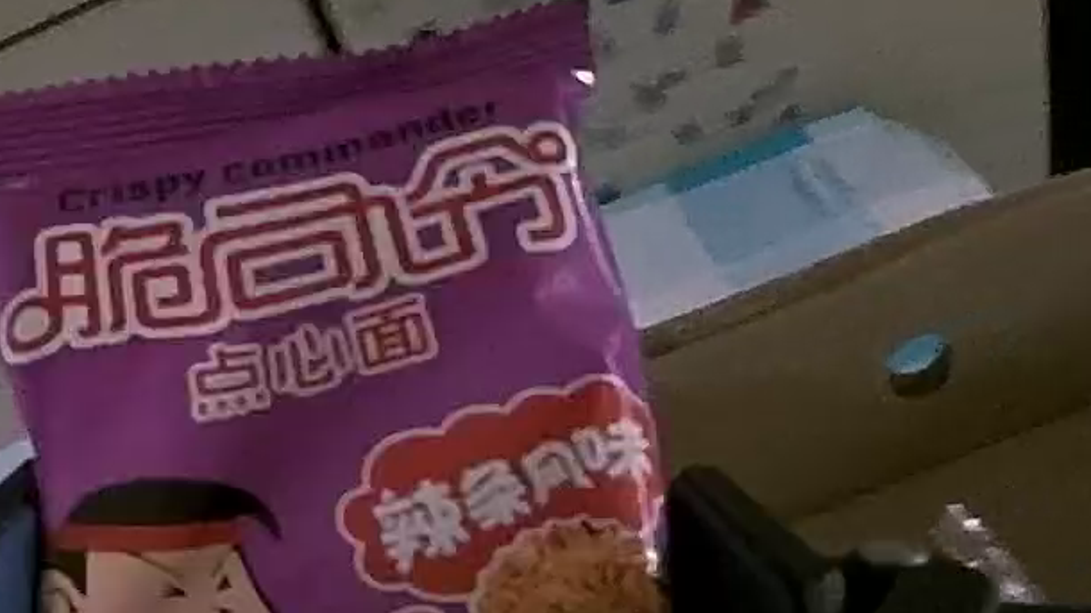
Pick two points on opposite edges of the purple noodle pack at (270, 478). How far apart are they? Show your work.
Actual size ~ 6.1 cm
Edge pixels: (37, 519), (654, 412)
Size in the image = sqrt((654 - 37)**2 + (519 - 412)**2) = 626 px
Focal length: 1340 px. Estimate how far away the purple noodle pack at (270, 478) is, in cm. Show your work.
Distance from the camera = focal length * actual size / size in the image = 1340 * 6.1 / 626 = 13.1 cm
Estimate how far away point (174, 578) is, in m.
0.12
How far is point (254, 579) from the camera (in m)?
0.12
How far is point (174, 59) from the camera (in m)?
0.40
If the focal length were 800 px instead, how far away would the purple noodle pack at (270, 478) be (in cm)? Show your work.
Distance from the camera = focal length * actual size / size in the image = 800 * 6.1 / 626 = 7.8 cm
